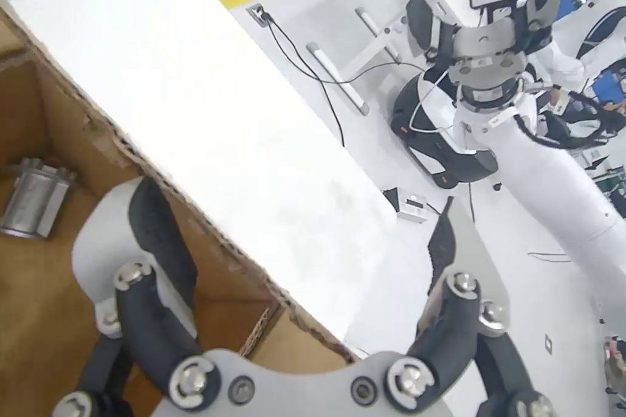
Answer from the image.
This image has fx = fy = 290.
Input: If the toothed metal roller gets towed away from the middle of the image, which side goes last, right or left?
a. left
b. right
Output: b
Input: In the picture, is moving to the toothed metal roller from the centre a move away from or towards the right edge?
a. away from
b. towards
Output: a
